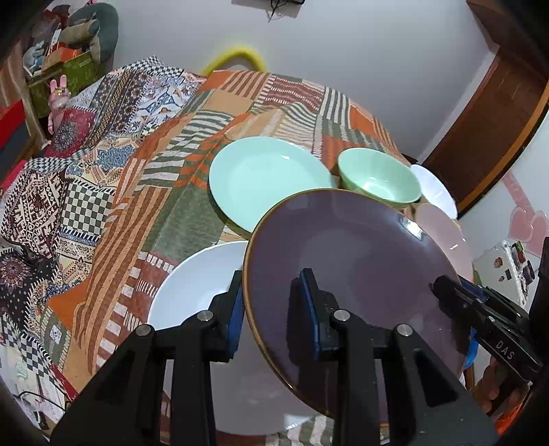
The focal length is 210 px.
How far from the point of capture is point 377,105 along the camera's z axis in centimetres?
144.7

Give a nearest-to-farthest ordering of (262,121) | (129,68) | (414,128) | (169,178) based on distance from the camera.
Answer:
(169,178)
(262,121)
(129,68)
(414,128)

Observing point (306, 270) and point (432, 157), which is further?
point (432, 157)

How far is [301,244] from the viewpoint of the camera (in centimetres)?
14.5

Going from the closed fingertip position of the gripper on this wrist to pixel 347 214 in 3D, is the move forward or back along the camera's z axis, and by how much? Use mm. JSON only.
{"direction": "forward", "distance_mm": 47}

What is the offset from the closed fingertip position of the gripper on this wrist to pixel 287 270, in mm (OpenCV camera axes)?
(8, -5, -4)

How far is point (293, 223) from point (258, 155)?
19.7 cm

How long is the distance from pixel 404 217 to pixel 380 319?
0.108m

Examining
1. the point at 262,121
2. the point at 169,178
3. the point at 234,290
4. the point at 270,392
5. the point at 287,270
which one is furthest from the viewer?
the point at 262,121

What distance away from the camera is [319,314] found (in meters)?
0.081

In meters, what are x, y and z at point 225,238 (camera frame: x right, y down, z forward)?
(-0.055, 0.019, 0.230)

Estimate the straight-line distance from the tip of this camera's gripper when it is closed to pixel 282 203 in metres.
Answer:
0.054

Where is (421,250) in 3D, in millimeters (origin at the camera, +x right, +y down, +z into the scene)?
(142, 28, 168)

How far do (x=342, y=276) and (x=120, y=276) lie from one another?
243mm

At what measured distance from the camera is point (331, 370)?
9.1 centimetres

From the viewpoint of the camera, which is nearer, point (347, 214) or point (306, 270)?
point (306, 270)

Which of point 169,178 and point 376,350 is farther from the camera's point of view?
point 169,178

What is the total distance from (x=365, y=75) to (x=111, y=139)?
5.413 ft

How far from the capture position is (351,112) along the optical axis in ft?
2.054

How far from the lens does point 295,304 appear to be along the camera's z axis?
0.374 feet

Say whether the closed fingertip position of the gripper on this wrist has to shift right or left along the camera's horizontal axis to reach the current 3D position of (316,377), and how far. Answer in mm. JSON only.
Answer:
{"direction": "right", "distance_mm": 22}

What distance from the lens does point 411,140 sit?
5.833 feet

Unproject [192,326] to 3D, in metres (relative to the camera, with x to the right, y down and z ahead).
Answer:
(-0.032, 0.041, 0.071)

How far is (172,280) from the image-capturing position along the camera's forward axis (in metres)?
0.172

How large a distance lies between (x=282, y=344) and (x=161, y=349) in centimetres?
5.9

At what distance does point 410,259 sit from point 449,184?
86.55 inches

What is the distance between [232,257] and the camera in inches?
8.00
